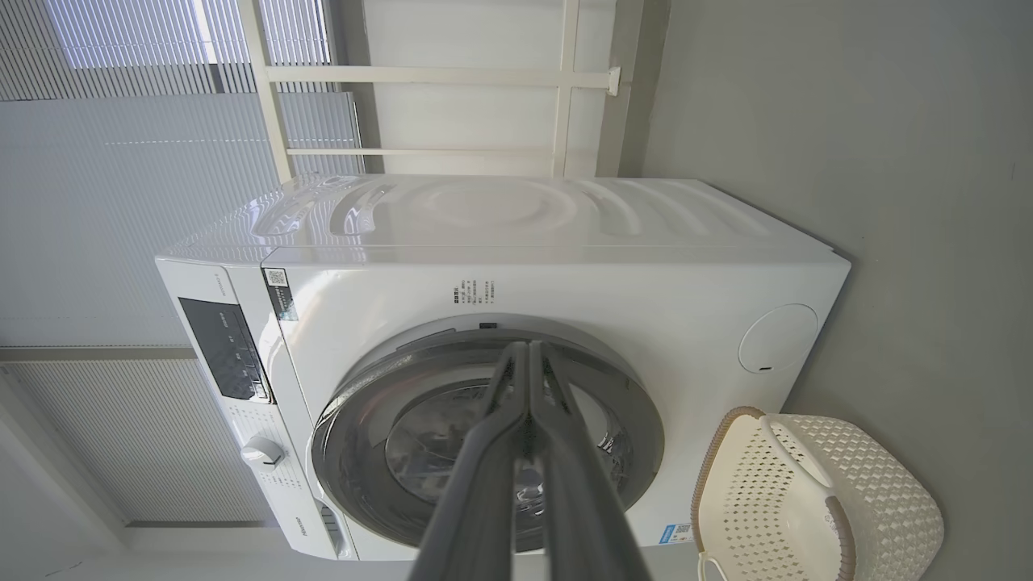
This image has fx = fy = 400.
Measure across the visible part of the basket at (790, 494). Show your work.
Actual size ≈ 27.4 cm
Edge pixels: (695, 494), (928, 494)
Apparent size = 928 - 695 = 233 px
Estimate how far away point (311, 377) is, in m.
0.463
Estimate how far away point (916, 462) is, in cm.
37.0
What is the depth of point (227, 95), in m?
1.009
